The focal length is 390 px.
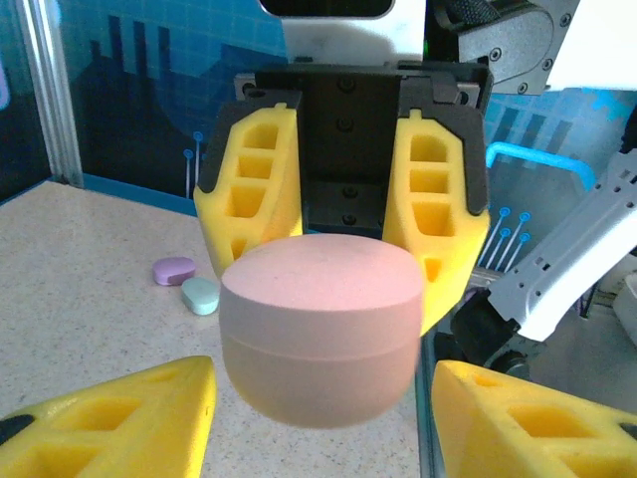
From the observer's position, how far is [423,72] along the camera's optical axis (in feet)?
0.445

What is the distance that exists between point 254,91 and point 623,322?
797 mm

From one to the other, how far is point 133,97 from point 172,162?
132 mm

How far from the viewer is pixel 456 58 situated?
194 mm

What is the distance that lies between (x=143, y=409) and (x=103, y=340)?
1.548 feet

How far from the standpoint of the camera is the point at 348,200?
16.6cm

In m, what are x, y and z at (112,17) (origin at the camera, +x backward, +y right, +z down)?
(-0.628, -0.337, -0.362)

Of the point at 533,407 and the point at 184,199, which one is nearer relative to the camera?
the point at 533,407

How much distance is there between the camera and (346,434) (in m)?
0.424

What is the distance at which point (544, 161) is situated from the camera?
0.632 meters

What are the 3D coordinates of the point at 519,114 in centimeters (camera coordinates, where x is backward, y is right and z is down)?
(-60.2, 31.4, -19.5)

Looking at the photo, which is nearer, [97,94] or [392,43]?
[392,43]

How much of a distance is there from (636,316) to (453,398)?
2.504ft

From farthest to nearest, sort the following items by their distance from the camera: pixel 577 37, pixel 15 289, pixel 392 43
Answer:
pixel 15 289 > pixel 577 37 > pixel 392 43

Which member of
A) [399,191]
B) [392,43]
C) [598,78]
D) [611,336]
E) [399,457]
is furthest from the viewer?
[611,336]

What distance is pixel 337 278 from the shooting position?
0.077 meters

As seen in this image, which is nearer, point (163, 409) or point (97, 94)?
point (163, 409)

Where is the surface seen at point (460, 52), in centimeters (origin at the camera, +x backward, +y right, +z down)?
(-19.1, 7.0, -9.2)

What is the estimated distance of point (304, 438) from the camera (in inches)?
16.21

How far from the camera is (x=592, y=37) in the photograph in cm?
22.2

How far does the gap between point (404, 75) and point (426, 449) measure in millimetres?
420

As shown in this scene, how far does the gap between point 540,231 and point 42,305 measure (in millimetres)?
788

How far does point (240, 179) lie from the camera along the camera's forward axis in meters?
0.111
